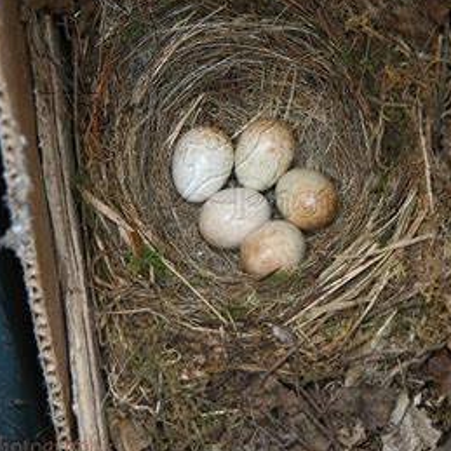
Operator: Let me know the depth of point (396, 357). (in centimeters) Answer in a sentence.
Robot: In camera coordinates, point (396, 357) has a depth of 33.3 centimeters.
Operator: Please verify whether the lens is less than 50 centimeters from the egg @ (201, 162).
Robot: Yes
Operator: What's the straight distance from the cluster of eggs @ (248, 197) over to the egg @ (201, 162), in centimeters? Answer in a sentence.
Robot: The cluster of eggs @ (248, 197) and the egg @ (201, 162) sit about 1.5 centimeters from each other.
